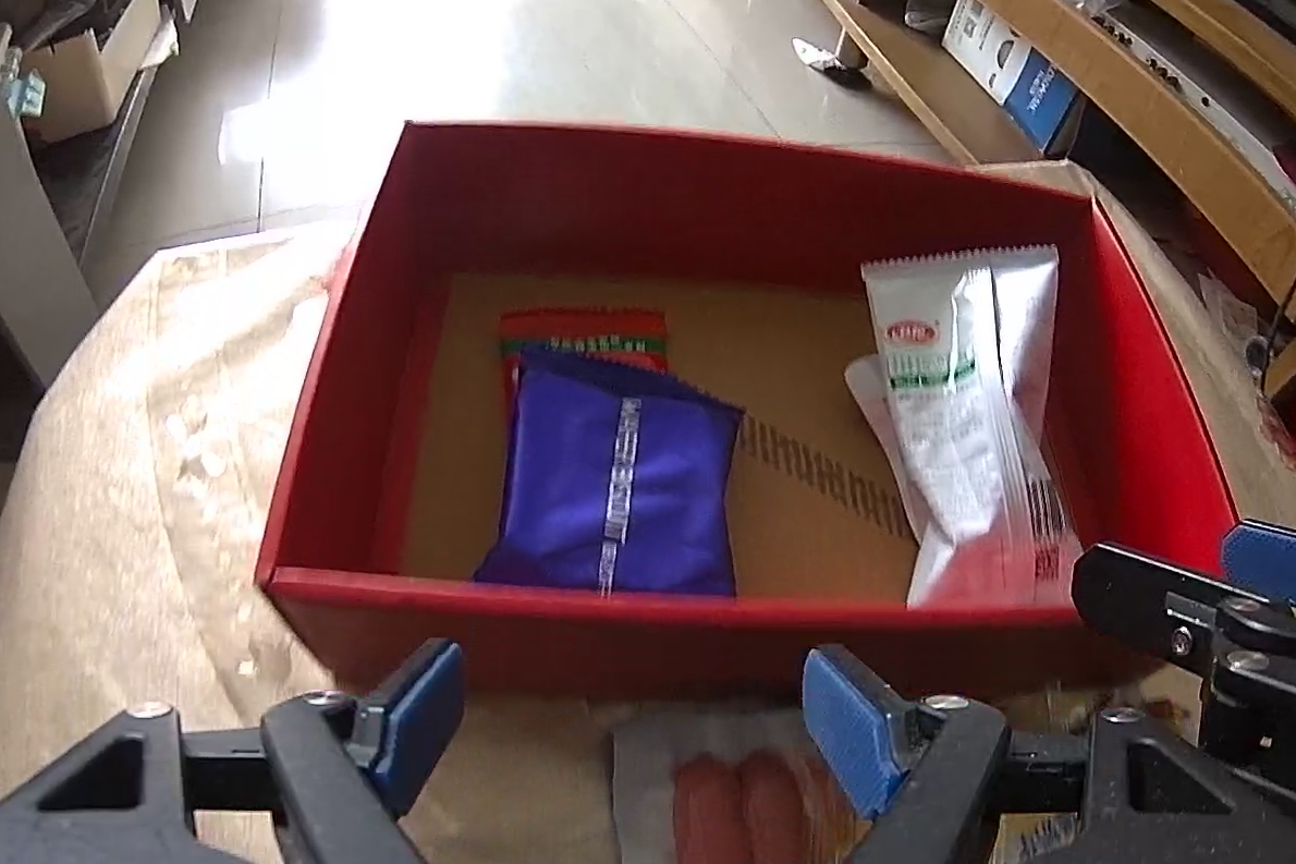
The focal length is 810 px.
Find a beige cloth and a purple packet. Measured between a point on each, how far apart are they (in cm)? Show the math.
Beige cloth: at (120, 596), depth ≈ 22.8 cm
Purple packet: at (615, 473), depth ≈ 24.1 cm
Gap across the image ≈ 17.0 cm
Depth gap = 24.1 - 22.8 = 1.3 cm
Total distance = sqrt(gap across the image^2 + depth gap^2) = sqrt(17.0^2 + 1.3^2) = 17.0 cm
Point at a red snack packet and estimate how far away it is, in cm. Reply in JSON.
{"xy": [622, 336], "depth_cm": 29.1}
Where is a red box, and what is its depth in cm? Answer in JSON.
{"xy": [603, 203], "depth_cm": 29.1}
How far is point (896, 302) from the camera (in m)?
0.272
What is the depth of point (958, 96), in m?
0.762
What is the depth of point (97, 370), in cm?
27.4
